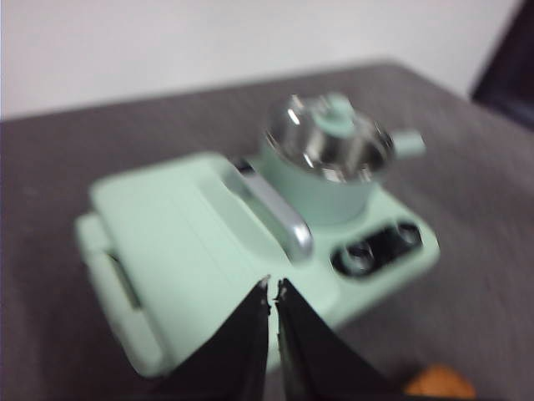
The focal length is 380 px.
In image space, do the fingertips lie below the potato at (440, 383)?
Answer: No.
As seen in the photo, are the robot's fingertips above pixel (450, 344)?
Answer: Yes.
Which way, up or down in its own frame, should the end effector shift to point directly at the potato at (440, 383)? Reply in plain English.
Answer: It's down.
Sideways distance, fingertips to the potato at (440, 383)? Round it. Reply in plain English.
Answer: Should be 15 cm right.
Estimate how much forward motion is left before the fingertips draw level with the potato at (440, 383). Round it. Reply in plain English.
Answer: Roughly 16 cm.
